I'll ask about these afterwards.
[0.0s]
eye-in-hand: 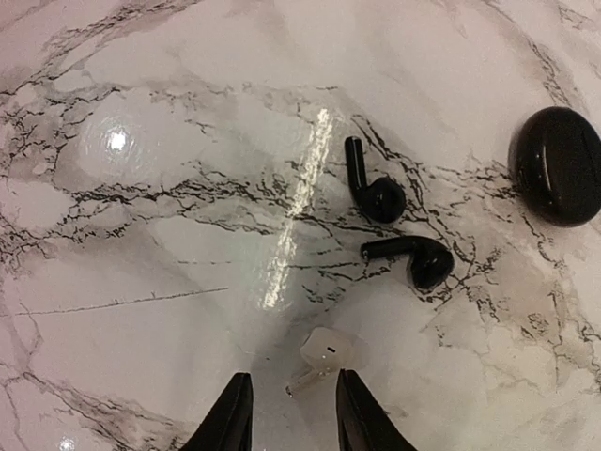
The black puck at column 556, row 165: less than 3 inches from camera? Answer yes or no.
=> no
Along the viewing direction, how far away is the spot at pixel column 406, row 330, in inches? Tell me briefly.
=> The spot at pixel column 406, row 330 sits about 4.4 inches away.
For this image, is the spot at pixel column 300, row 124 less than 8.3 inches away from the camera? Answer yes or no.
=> yes
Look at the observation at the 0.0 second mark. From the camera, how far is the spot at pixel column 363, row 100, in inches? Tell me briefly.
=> Close to 4.5 inches.
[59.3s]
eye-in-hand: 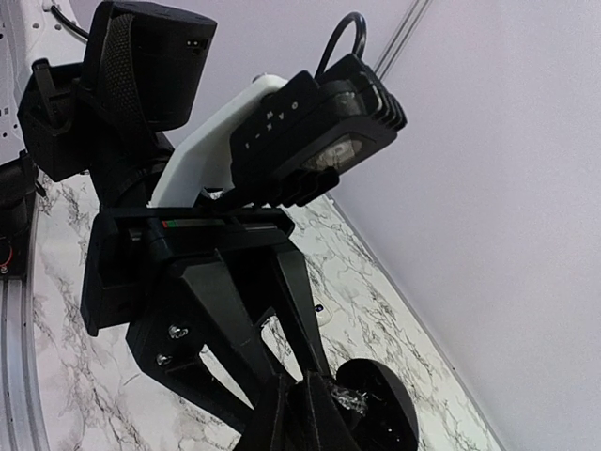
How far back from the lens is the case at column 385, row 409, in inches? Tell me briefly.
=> The depth is 4.0 inches.
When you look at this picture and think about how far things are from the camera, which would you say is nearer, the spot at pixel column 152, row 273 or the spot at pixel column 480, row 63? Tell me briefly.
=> The spot at pixel column 152, row 273 is closest.
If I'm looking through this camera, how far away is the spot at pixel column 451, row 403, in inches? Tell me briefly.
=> It's roughly 20.4 inches from the lens.
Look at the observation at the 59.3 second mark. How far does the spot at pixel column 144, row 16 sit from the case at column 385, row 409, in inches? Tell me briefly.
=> About 7.4 inches apart.
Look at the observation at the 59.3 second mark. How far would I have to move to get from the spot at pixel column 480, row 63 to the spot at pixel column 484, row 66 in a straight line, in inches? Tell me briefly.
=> roughly 0.5 inches
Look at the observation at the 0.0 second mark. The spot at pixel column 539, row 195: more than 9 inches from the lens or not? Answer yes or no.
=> no
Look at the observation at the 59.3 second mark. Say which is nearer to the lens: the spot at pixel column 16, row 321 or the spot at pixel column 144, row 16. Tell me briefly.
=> That would be the spot at pixel column 144, row 16.
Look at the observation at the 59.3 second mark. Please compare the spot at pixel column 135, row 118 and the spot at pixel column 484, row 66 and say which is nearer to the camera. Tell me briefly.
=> Should be the spot at pixel column 135, row 118.
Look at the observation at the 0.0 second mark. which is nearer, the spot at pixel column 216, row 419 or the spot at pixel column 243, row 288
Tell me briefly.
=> That would be the spot at pixel column 216, row 419.
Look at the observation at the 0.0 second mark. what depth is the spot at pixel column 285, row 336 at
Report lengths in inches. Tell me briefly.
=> 4.5 inches from the camera.
